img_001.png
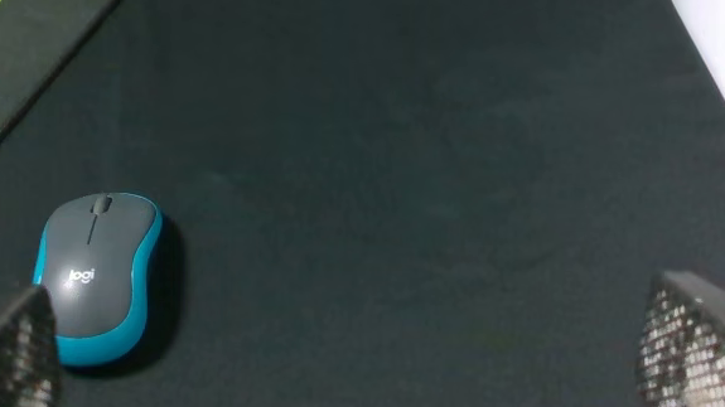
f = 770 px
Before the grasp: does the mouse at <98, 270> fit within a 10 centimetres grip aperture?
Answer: Yes
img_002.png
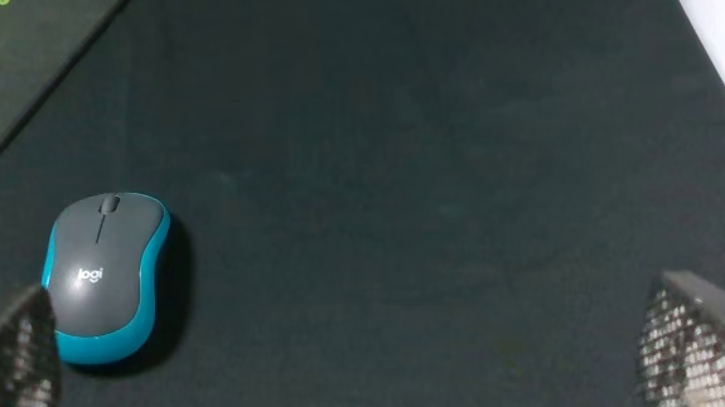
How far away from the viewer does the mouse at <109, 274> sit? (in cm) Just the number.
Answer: 36.5
